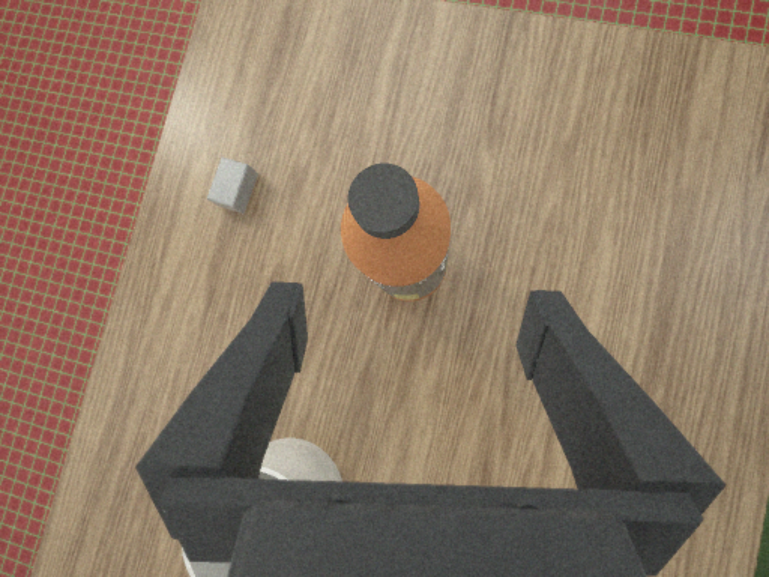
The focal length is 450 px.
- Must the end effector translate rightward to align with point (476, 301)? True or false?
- True.
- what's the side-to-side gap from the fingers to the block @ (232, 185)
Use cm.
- It's 13.7 cm left.
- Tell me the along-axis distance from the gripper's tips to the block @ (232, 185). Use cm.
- About 22.8 cm.
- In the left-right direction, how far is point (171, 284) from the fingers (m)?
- Approximately 0.196 m left.
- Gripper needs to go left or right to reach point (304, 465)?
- I'd say left.
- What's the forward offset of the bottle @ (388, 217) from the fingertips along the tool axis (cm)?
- That'd be 5.6 cm.
